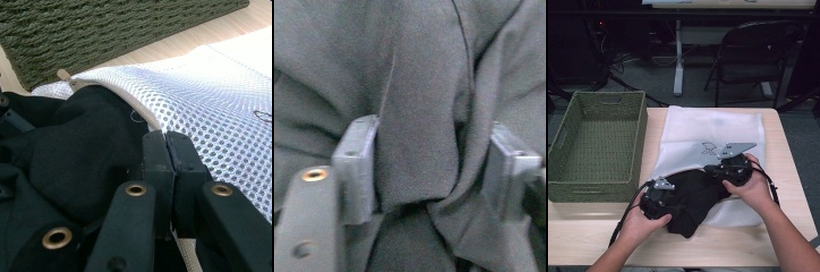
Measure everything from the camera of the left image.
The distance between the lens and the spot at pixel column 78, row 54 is 29 centimetres.
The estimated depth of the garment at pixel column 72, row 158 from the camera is 16 centimetres.
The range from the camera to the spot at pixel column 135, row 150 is 16 centimetres.
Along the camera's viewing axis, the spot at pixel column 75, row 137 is 17 centimetres out.
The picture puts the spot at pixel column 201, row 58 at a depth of 30 centimetres.
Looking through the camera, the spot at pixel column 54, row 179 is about 16 centimetres away.
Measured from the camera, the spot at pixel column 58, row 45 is 27 centimetres away.
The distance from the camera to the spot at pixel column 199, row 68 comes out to 29 centimetres.
